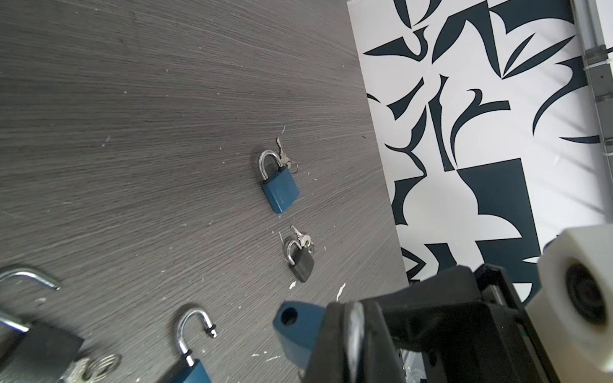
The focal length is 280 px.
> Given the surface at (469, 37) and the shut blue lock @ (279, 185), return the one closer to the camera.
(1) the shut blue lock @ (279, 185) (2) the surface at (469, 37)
1
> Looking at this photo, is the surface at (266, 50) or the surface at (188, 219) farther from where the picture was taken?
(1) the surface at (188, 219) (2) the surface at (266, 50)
2
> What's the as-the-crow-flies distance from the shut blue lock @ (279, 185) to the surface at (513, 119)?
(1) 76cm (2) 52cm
2
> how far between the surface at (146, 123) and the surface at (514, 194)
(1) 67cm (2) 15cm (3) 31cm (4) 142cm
1
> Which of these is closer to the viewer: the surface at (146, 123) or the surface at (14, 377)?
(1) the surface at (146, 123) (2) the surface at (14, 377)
2
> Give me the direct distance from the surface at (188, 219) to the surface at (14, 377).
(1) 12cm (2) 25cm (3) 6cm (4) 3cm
1
